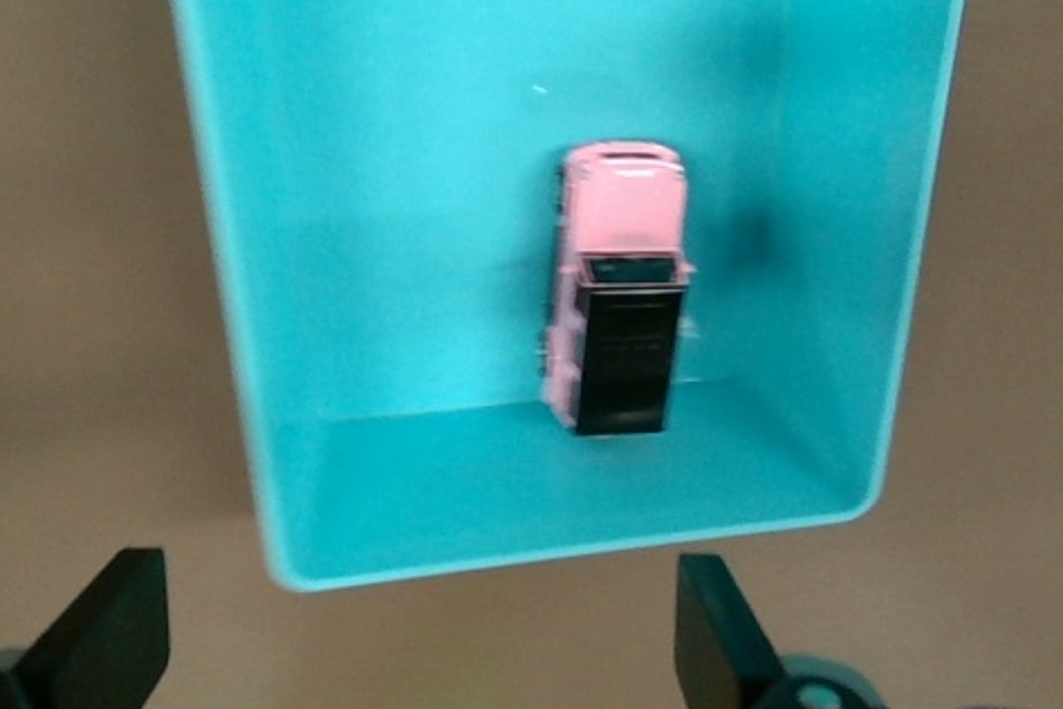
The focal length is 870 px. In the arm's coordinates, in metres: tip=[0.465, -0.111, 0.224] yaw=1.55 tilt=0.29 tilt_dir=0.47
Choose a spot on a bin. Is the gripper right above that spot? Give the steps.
Bin: at (393, 209)
Spot straight below the gripper: (382, 204)
Error right in the image: about 0.005 m
Error up in the image: about -0.003 m
Image right, in the arm's axes = (cos(yaw), sin(yaw)) = (cos(1.55), sin(1.55)) = (0.021, 1.000)
Image up, in the arm's axes = (-sin(yaw), cos(yaw)) = (-1.000, 0.021)
Move = error right * image right + error up * image up = 0.005 * (0.021, 1.000) + (-0.003) * (-1.000, 0.021) = (0.003, 0.005) m
Goal = tip + move = (0.465, -0.111) + (0.003, 0.005) = (0.468, -0.106) m
Length of the move = sqrt(0.003^2 + 0.005^2) = 0.006 m
Lined up (within 0.02 m)? 0.006 < 0.02, so yes
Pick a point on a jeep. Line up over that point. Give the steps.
Jeep: at (617, 288)
Spot straight below the gripper: (382, 204)
Error right in the image: about 0.094 m
Error up in the image: about -0.028 m
Image right, in the arm's axes = (cos(yaw), sin(yaw)) = (cos(1.55), sin(1.55)) = (0.021, 1.000)
Image up, in the arm's axes = (-sin(yaw), cos(yaw)) = (-1.000, 0.021)
Move = error right * image right + error up * image up = 0.094 * (0.021, 1.000) + (-0.028) * (-1.000, 0.021) = (0.030, 0.093) m
Goal = tip + move = (0.465, -0.111) + (0.030, 0.093) = (0.495, -0.018) m
Length of the move = sqrt(0.030^2 + 0.093^2) = 0.098 m
Already lined up (within 0.02 m)? 0.098 >= 0.02, so no
